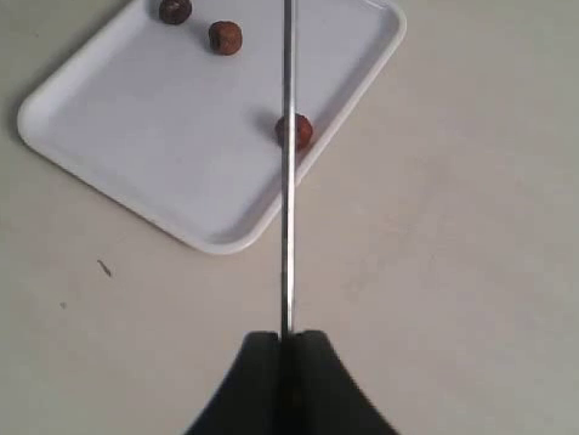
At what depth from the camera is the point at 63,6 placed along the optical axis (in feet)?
1.584

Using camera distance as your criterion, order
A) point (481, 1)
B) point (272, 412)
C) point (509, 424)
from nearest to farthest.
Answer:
point (272, 412), point (509, 424), point (481, 1)

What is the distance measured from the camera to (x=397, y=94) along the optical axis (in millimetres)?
455

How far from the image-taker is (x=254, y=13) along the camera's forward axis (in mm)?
485

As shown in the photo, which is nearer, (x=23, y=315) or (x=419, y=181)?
(x=23, y=315)

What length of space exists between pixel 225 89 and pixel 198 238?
0.419ft

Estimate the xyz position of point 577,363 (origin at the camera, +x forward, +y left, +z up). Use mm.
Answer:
(366, -172, -87)

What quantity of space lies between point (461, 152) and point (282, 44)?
0.161m

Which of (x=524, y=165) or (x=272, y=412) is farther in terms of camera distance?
(x=524, y=165)

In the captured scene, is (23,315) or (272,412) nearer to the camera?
(272,412)

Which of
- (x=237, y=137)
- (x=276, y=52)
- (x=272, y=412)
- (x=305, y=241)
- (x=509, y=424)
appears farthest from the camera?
(x=276, y=52)

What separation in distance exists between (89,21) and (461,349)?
1.217ft

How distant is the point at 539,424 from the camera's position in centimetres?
34.8

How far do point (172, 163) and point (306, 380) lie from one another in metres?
0.337

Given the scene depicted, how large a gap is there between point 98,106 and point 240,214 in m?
0.138

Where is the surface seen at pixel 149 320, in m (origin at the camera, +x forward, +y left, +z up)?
(0.365, 0.085, -0.063)

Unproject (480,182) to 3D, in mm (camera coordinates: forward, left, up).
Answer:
(421, -133, 24)

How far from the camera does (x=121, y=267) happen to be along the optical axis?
38.1 cm

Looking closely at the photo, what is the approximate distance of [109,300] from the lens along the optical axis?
0.371 m

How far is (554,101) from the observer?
18.03 inches

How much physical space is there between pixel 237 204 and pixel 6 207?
6.01 inches

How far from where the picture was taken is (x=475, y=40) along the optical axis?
484mm

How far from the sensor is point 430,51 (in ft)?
1.564
